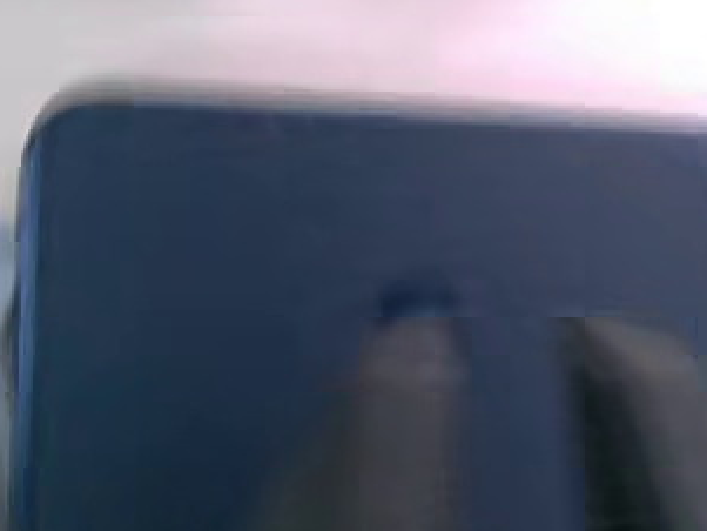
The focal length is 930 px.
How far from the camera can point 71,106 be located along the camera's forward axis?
125 mm

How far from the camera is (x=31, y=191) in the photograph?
12.1cm

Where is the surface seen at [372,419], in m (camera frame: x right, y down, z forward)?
(0.002, 0.012, 0.071)

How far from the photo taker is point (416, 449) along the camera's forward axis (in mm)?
68

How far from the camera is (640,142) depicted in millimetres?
154

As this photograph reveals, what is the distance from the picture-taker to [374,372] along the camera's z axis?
3.08 inches

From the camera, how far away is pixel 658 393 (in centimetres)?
7.2

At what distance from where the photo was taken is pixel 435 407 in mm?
73

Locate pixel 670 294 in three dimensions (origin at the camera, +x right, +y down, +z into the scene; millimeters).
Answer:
(51, 5, 146)

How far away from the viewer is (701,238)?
15.2cm

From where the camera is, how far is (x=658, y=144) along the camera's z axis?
155 millimetres

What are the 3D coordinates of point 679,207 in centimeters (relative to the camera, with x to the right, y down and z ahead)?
(5.5, -1.0, 15.3)
